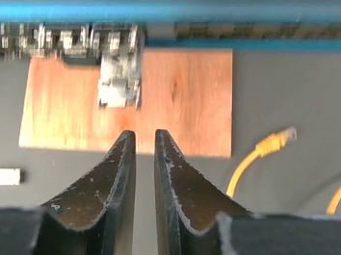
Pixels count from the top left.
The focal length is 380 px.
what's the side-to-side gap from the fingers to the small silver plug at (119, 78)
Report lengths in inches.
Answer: left by 0.3 inches
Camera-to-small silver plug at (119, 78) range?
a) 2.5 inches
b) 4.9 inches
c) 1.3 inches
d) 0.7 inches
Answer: b)
